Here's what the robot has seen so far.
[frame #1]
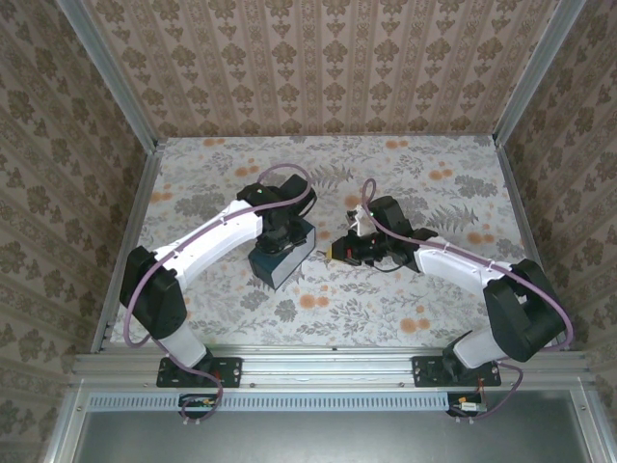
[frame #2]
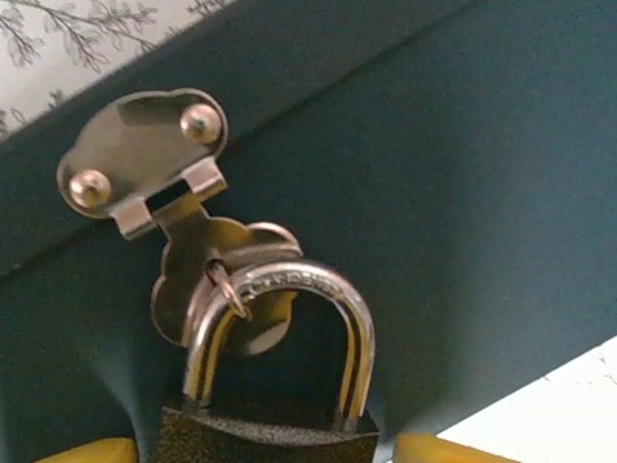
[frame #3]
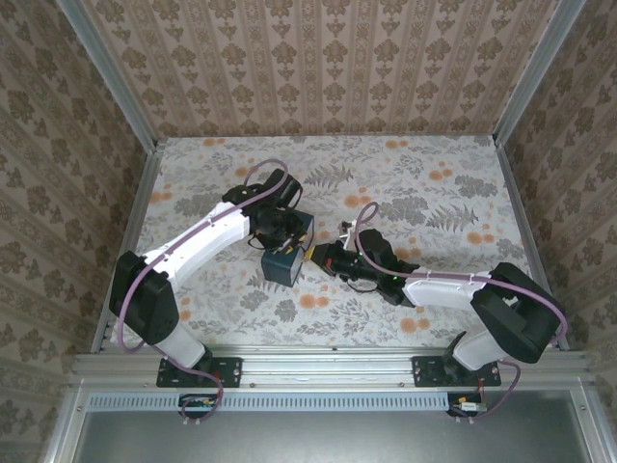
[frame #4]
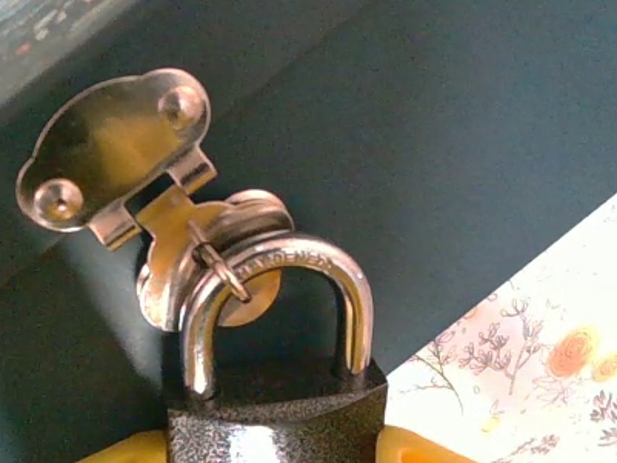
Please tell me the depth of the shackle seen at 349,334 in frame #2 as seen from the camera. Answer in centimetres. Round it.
9 centimetres
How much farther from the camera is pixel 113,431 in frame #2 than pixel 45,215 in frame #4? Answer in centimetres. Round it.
2 centimetres
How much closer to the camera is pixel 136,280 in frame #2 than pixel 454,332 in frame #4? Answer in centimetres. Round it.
22 centimetres
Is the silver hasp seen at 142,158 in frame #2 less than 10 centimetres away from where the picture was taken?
Yes
